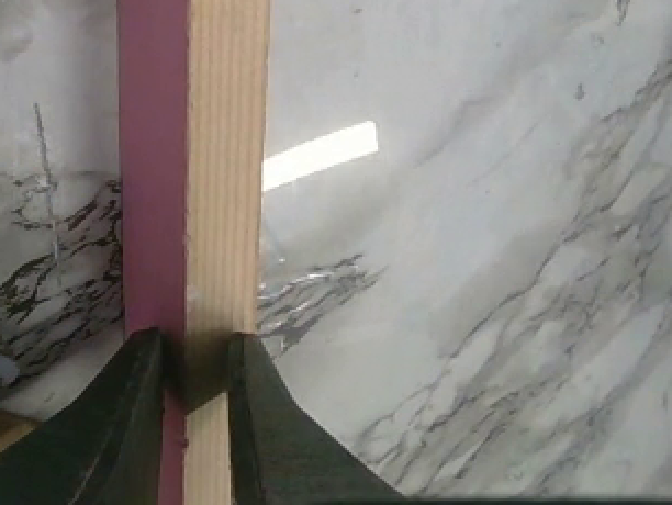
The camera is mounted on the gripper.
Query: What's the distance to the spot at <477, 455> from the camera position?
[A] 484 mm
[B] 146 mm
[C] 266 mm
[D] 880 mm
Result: C
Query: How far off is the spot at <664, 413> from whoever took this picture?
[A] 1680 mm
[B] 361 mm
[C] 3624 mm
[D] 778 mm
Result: B
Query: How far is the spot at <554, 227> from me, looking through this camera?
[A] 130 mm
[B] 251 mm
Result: B
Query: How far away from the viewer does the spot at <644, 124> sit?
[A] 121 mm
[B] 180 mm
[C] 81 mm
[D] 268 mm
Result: D
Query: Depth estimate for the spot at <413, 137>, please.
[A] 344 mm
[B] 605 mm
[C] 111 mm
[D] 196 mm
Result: D
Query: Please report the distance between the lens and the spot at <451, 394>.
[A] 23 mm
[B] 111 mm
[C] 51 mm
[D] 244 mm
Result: D
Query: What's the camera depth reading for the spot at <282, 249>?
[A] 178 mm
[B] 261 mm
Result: A
